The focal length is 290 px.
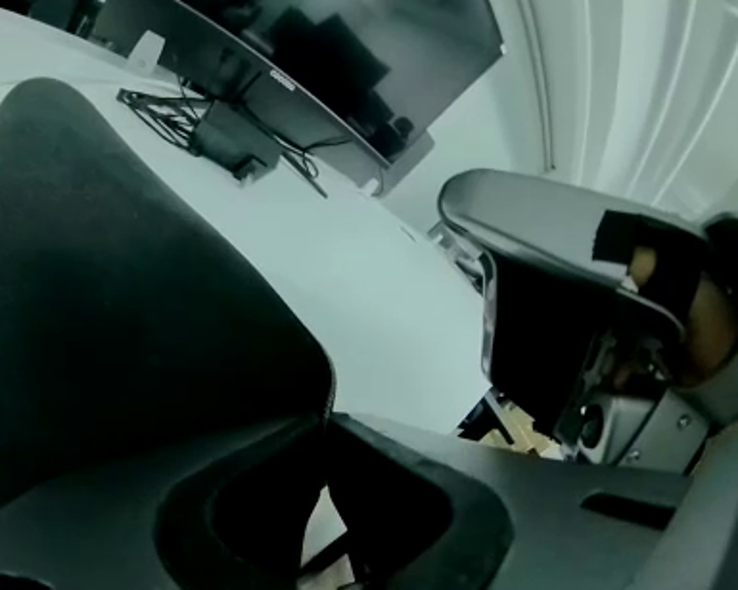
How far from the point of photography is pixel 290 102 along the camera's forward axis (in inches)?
17.63

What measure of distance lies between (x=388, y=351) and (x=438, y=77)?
1.598 feet

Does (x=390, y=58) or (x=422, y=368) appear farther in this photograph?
(x=390, y=58)

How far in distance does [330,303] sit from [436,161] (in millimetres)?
1251

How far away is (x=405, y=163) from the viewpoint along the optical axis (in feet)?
2.527

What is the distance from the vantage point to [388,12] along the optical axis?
308 mm

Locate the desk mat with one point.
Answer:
[98,307]

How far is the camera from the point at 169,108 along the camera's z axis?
0.245 m

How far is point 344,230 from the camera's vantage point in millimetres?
419

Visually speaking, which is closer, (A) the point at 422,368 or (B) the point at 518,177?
(B) the point at 518,177

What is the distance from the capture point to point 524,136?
1.510 meters

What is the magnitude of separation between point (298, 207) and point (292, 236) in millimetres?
83

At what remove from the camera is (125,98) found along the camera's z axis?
0.612 feet

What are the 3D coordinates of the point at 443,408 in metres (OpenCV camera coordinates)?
(0.077, 0.115, 0.287)

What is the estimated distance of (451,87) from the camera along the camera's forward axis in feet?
1.569

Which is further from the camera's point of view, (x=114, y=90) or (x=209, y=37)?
(x=209, y=37)

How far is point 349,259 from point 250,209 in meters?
0.144

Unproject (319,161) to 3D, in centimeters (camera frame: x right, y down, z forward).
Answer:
(-10.8, -30.9, 61.9)
